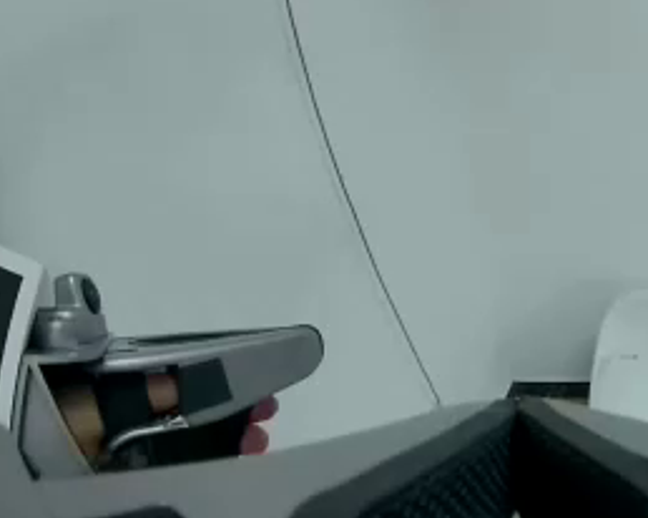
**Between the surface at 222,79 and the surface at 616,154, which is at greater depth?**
surface at 616,154

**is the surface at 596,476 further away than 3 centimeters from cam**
Yes

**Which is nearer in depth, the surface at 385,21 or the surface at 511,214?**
surface at 385,21

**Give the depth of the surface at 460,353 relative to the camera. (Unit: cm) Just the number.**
124.6

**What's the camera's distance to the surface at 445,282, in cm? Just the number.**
121.1

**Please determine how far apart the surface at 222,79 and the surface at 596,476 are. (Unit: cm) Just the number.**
76.8

